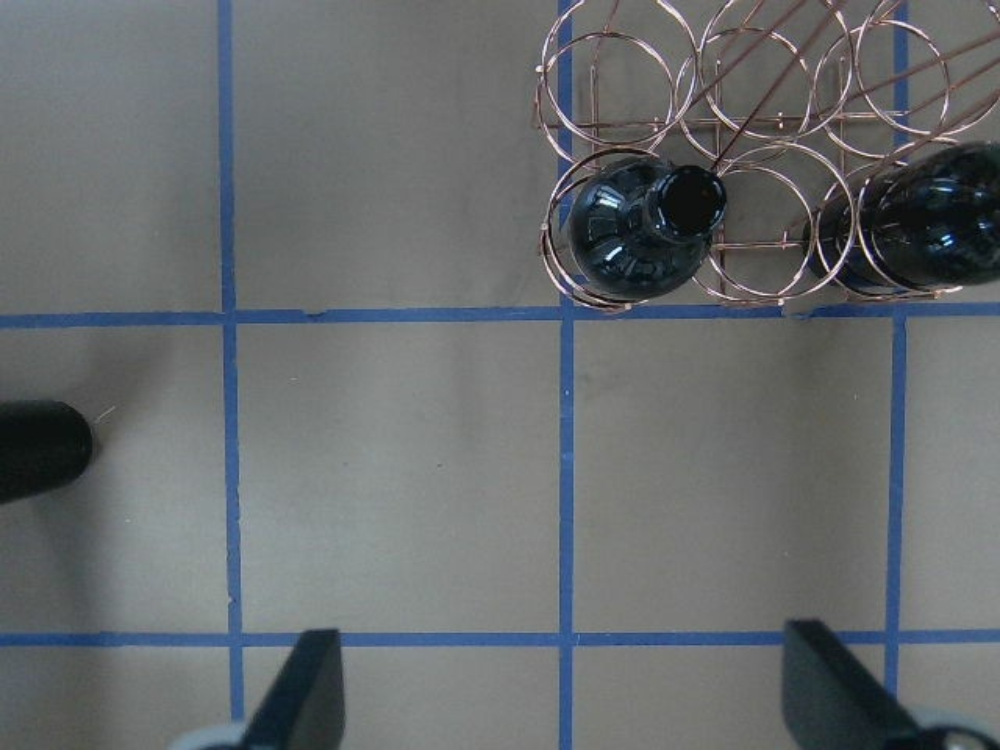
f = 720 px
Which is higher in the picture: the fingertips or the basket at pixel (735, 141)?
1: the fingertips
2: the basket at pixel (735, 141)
2
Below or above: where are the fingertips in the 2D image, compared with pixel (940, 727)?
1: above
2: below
1
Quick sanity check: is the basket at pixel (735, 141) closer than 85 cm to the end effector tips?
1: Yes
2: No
1
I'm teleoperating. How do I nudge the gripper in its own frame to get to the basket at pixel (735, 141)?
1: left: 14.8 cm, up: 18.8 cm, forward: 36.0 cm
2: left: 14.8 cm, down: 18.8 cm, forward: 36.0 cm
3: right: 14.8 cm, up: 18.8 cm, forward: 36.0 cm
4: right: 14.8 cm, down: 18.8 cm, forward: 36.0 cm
3
